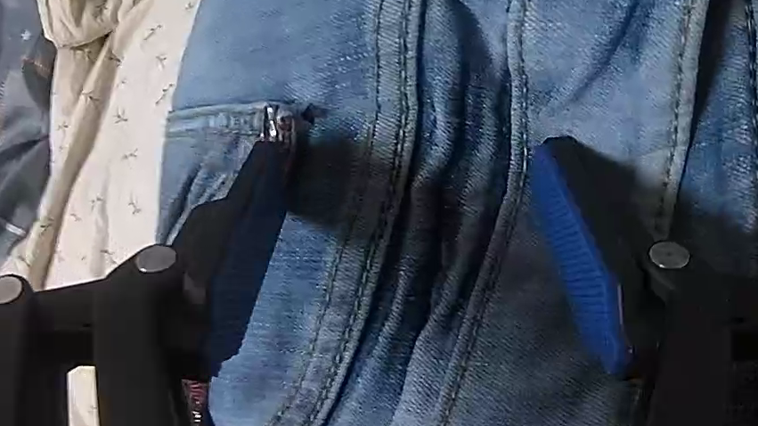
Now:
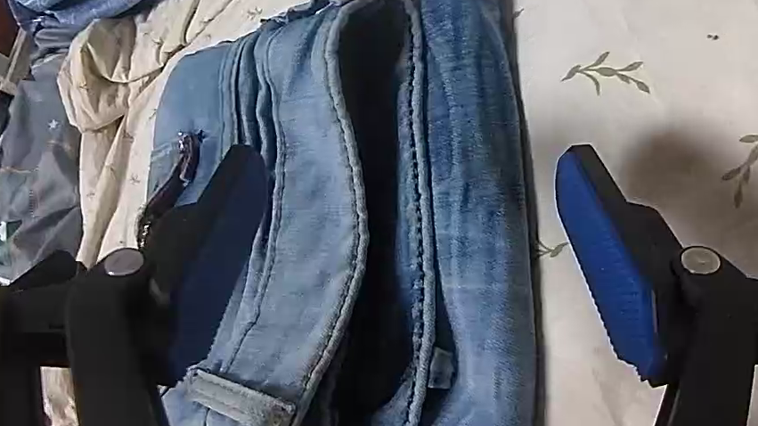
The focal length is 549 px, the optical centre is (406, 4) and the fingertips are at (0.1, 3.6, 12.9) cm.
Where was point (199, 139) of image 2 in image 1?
[309, 120]
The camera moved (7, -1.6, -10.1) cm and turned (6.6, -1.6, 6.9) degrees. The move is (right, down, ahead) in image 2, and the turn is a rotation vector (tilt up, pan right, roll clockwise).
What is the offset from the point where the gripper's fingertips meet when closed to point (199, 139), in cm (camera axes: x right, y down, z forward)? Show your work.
Match in image 1: (309, 120)
Lens distortion: too large to triangulate
Depth by eye ≈ 22.5 cm
Right of the camera ≈ -9.1 cm
Down from the camera ≈ 5.9 cm
Offset = (right, down, depth) - fingertips = (-9.1, 5.9, 22.5) - (0.1, 3.6, 12.9) = (-9.2, 2.3, 9.6) cm
Is that point where the fingertips would close? no
